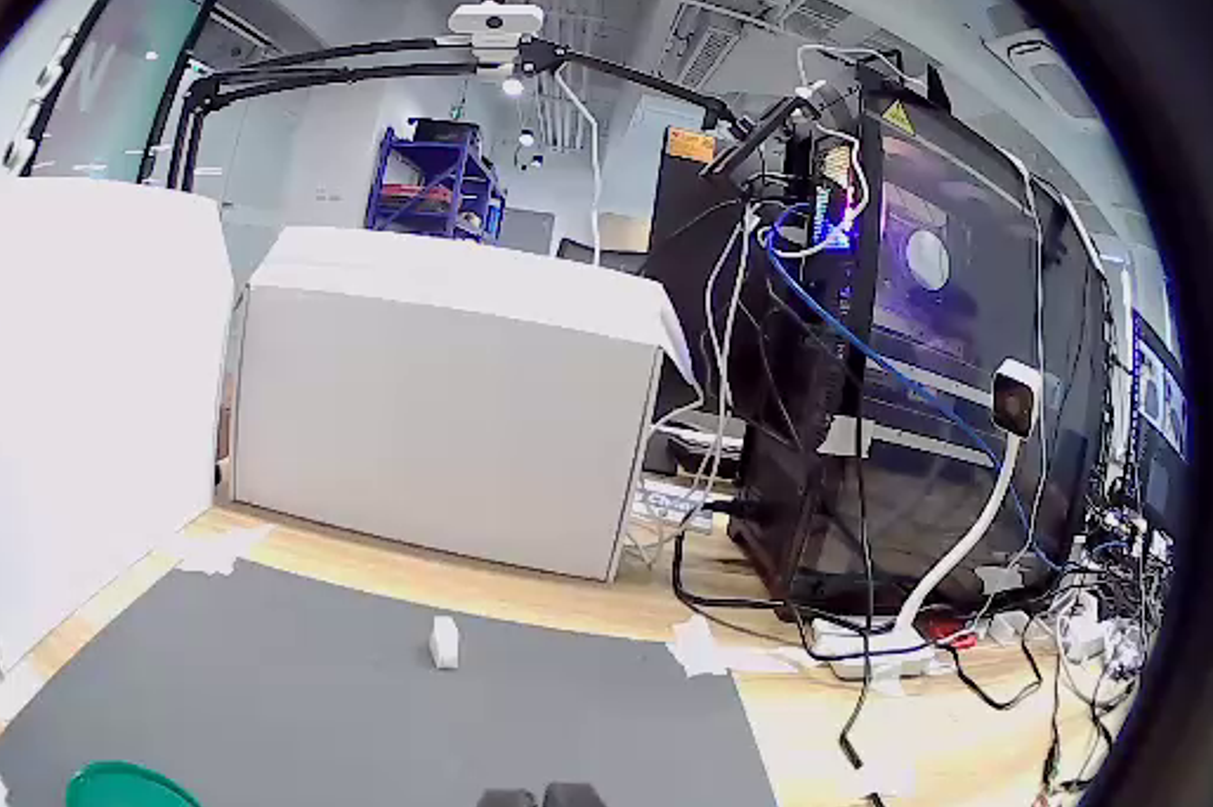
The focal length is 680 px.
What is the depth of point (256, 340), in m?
0.508
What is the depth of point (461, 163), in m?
3.988
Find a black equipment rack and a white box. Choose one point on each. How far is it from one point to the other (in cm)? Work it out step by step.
Black equipment rack: at (902, 397), depth: about 45.8 cm
White box: at (442, 423), depth: about 51.2 cm
Offset in the image plane: about 36.8 cm
Depth offset = 51.2 - 45.8 = 5.4 cm
Distance = sqrt(offset in the image plane^2 + depth offset^2) = sqrt(36.8^2 + 5.4^2) = 37.2 cm
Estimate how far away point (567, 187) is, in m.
4.837
